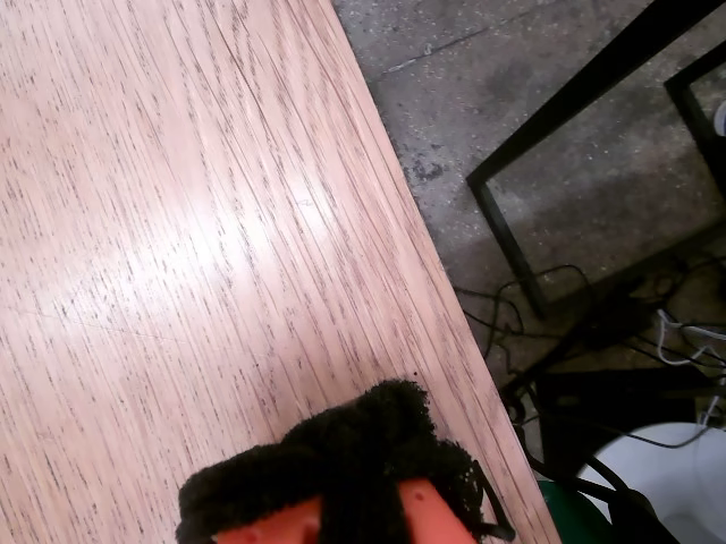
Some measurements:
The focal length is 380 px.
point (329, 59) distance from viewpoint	3.3 in
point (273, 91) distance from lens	3.3 in
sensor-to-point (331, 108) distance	3.3 in
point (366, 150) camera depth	3.3 in
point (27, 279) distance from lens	3.5 in
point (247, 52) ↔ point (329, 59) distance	0.7 in
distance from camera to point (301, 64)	3.3 in
